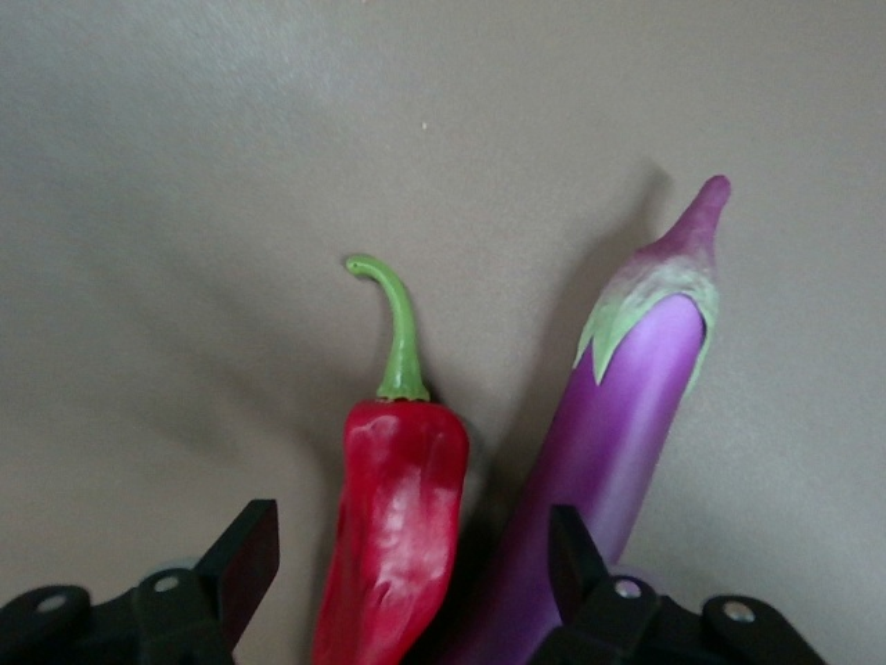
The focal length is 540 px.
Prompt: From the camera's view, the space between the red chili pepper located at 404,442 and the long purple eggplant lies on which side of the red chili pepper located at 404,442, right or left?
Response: right

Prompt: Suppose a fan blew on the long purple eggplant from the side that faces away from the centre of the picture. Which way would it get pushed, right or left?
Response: left

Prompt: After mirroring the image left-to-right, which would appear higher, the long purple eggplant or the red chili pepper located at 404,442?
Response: the long purple eggplant

